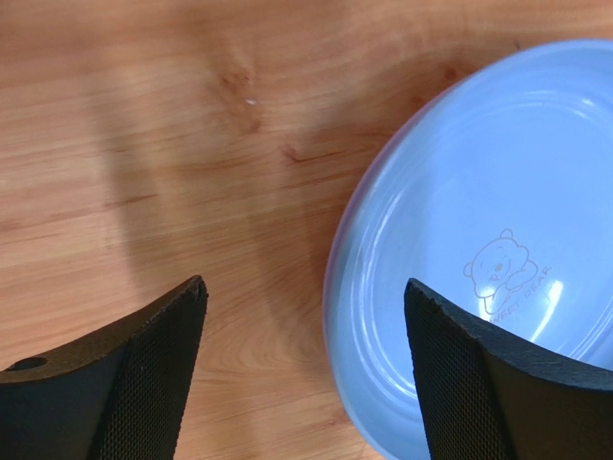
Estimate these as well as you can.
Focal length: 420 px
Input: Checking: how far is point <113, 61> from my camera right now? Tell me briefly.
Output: Depth: 151 millimeters.
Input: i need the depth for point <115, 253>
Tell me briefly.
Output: Its depth is about 171 millimeters.
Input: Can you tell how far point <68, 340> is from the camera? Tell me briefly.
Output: Point <68, 340> sits about 177 millimeters away.
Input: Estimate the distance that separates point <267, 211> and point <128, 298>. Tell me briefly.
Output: 71 millimeters or so.
